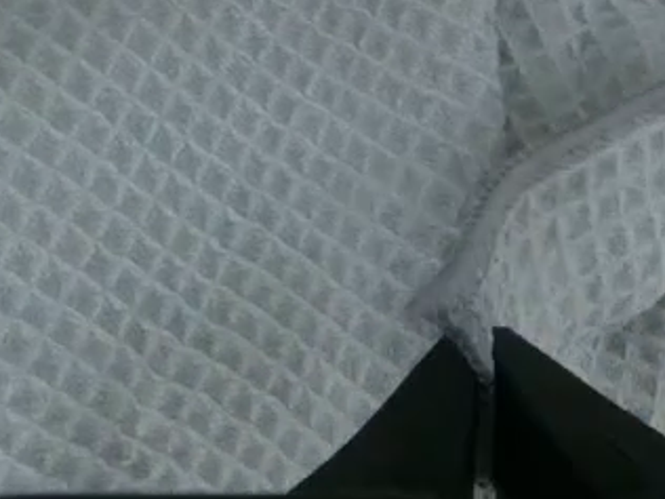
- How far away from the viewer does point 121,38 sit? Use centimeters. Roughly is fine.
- 14 cm
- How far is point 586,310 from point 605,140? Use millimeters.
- 34 mm
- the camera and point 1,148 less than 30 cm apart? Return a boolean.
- true
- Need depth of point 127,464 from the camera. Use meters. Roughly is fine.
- 0.14 m
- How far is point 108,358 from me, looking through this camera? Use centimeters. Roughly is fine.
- 14 cm
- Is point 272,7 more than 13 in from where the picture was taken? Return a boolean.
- false
